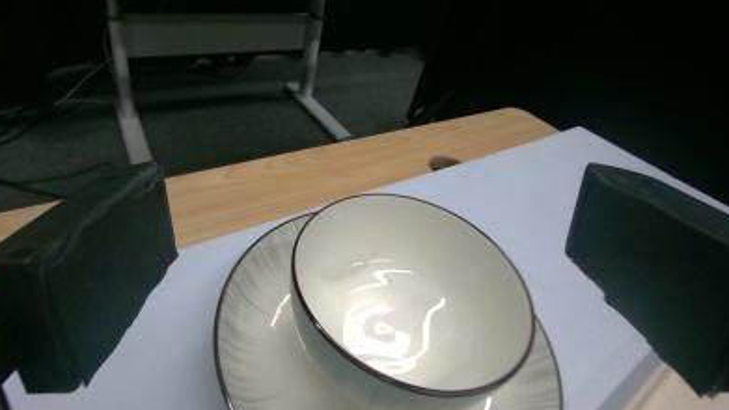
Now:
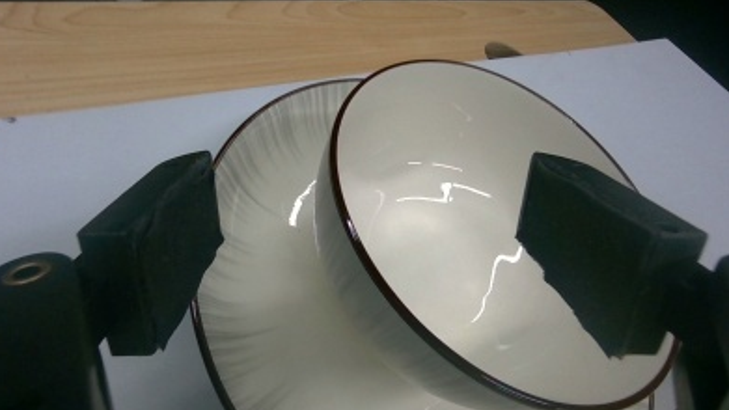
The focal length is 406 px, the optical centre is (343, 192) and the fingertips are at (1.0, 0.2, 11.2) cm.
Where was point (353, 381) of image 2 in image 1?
out of view
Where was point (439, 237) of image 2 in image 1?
[382, 309]
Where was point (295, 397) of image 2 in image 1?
out of view
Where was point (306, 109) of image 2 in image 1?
[285, 238]
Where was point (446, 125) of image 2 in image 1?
[381, 234]
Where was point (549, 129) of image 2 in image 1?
[449, 226]
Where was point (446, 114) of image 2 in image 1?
[378, 227]
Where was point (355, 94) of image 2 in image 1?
[307, 224]
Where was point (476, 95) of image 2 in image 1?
[394, 212]
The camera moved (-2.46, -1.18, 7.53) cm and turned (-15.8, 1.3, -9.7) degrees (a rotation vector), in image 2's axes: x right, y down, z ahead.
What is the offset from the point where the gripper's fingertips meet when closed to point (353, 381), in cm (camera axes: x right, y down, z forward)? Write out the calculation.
In image 1: out of view, so can't triangulate
Depth ~ 14.3 cm
Right of the camera = (x - centre x) * depth / focal length = (353 - 343) * 14.3 / 406 = 0.4 cm
Down from the camera = (y - centre y) * depth / focal length = (381 - 192) * 14.3 / 406 = 6.7 cm
From the fingertips = (right, down, depth) - fingertips = (0.4, 6.7, 14.3) - (1.0, 0.2, 11.2) = (-0.6, 6.5, 3.1) cm
Between the fingers? no
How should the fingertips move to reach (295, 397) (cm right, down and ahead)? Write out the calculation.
In image 1: out of view, so can't triangulate
Depth ~ 12.9 cm
Right of the camera = (x - centre x) * depth / focal length = (295 - 343) * 12.9 / 406 = -1.5 cm
Down from the camera = (y - centre y) * depth / focal length = (397 - 192) * 12.9 / 406 = 6.5 cm
From the fingertips = (right, down, depth) - fingertips = (-1.5, 6.5, 12.9) - (1.0, 0.2, 11.2) = (-2.5, 6.3, 1.7) cm
Between the fingers? no
